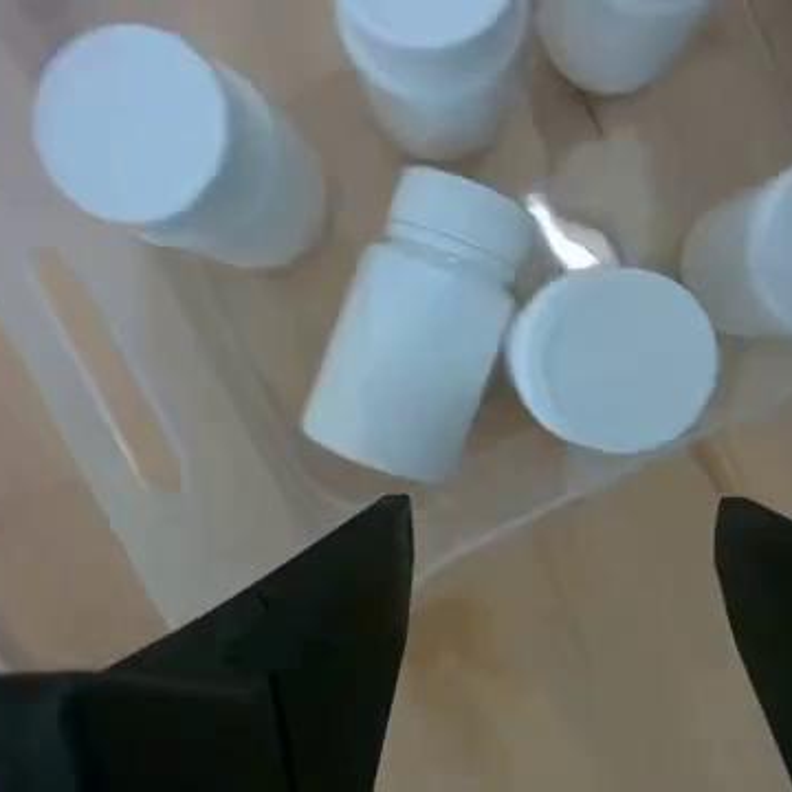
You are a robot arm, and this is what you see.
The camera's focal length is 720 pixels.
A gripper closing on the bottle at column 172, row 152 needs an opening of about three centimetres.
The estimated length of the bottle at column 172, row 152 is seven centimetres.
